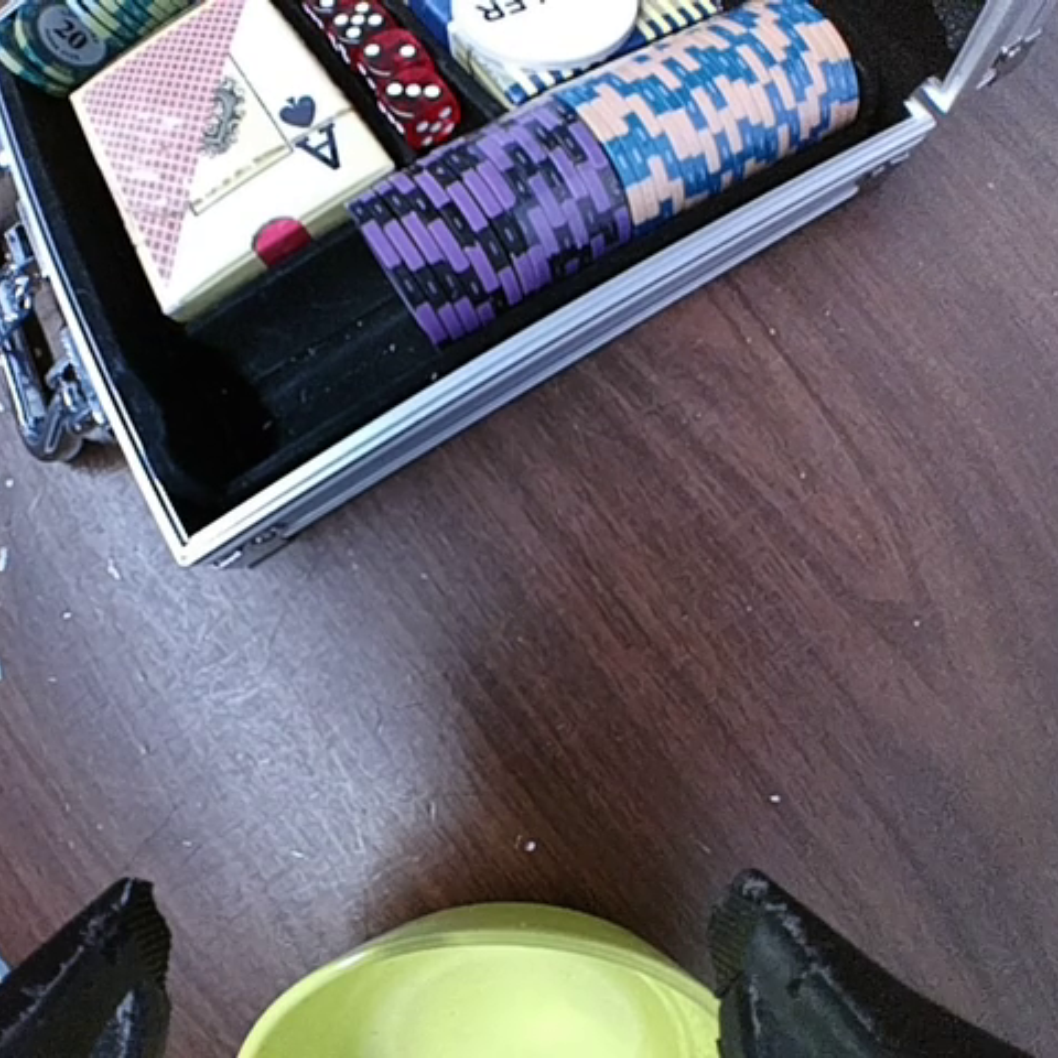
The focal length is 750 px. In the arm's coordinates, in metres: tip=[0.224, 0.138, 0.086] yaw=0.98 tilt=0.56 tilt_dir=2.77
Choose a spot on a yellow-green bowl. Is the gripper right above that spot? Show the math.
Yellow-green bowl: pixel (488, 979)
Going straight down, the gripper lands at: (485, 795)
Offset right in the picture ≈ 0.000 m
Offset up in the picture ≈ -0.049 m
Picture right, in the arm's axes = (cos(yaw), sin(yaw)) = (cos(0.98), sin(0.98)) = (0.557, 0.830)
Picture up, in the arm's axes = (-sin(yaw), cos(yaw)) = (-0.830, 0.557)
Move = offset right × picture right + offset up × picture up = 0.000 × (0.557, 0.830) + (-0.049) × (-0.830, 0.557) = (0.041, -0.027) m
New position = tip + move = (0.224, 0.138) + (0.041, -0.027) = (0.265, 0.111) m
Length of the move = √(0.041² + (-0.027)²) = 0.049 m
Lined up (within 0.02 m)? 0.049 ≥ 0.02, so no
